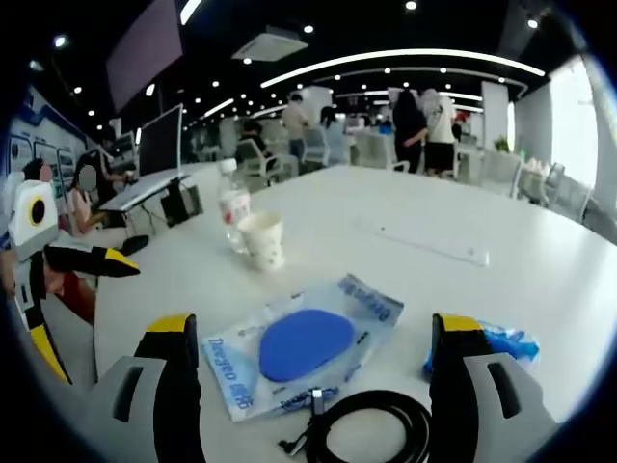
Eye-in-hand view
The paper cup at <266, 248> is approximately 2.2 inches in width.
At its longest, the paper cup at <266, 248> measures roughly 3.8 inches.
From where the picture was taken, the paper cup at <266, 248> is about 11.8 inches away.
